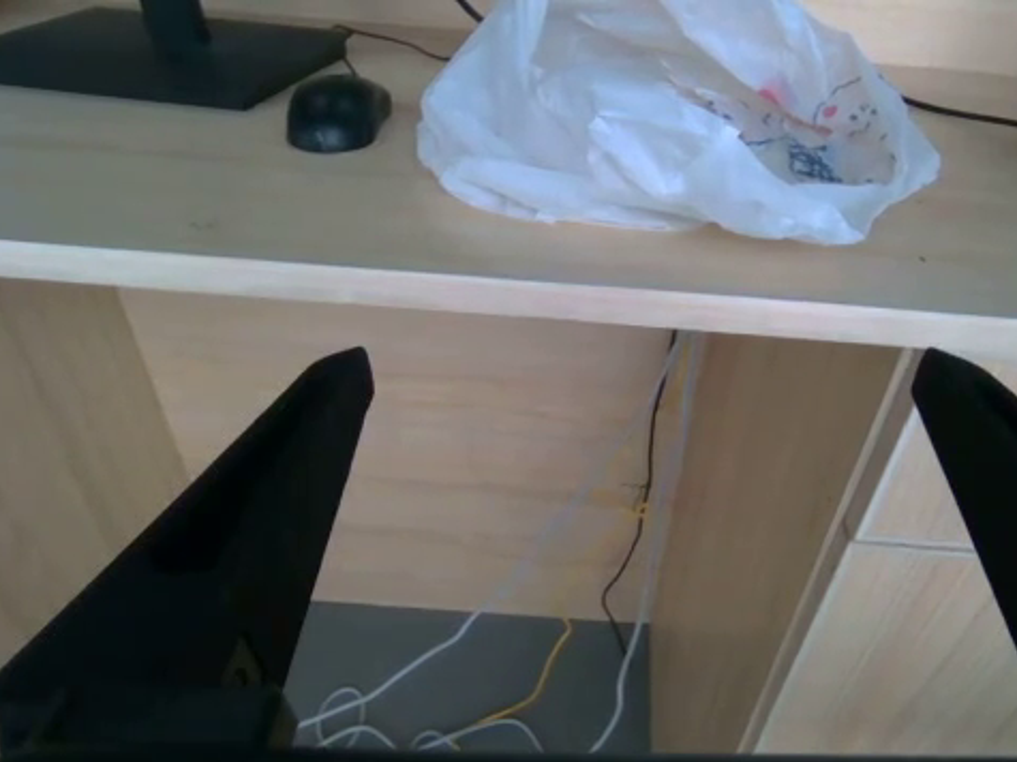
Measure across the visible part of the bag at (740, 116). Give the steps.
Real size ≈ 27.2 cm
Edges: (427, 92), (918, 131)
Apparent size = sqrt((918 - 427)^2 + (131 - 92)^2) = 493 px
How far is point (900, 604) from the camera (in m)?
0.422
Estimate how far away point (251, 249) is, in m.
0.308
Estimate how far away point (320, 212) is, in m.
0.340
